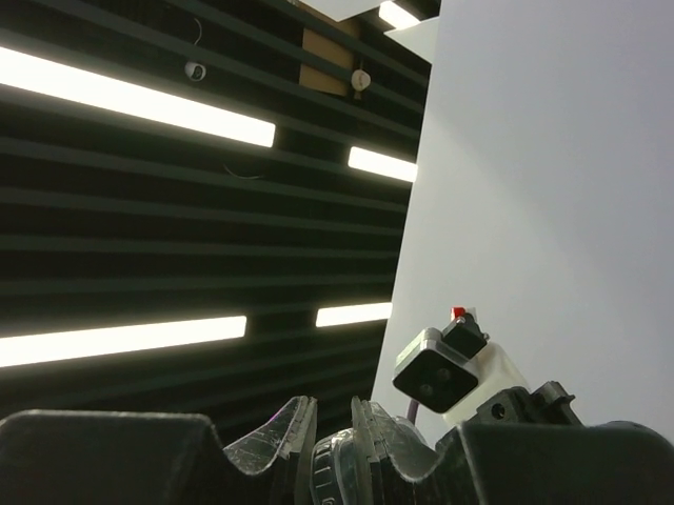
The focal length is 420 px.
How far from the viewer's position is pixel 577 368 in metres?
0.490

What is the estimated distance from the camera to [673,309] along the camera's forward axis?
0.430 m

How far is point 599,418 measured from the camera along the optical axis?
0.477m

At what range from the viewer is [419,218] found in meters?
0.645

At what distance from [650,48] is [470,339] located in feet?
1.462

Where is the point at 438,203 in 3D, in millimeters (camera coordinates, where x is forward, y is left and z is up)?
(622, -156, 71)

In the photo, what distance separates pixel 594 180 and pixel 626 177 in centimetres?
3.1

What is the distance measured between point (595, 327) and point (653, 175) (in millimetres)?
179

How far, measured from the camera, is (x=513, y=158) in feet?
1.784

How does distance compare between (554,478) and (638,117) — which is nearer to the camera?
(554,478)

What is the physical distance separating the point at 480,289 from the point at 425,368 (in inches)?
14.87

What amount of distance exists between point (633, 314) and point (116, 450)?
54.6 cm

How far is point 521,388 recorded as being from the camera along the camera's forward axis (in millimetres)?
209

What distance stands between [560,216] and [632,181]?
8.1cm

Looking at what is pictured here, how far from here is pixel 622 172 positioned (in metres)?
0.460

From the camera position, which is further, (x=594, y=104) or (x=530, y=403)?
(x=594, y=104)

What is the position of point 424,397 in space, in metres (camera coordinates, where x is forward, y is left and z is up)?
(0.231, -0.050, -0.082)

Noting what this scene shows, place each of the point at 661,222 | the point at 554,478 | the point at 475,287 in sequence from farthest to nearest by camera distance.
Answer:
the point at 475,287 > the point at 661,222 > the point at 554,478

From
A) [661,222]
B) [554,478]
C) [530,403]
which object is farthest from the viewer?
[661,222]

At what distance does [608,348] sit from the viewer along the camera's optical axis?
1.540ft

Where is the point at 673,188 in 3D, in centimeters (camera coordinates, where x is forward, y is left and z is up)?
(43.0, -35.5, 6.5)

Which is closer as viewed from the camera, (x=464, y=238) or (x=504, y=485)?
(x=504, y=485)

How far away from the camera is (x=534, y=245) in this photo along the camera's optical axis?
527mm
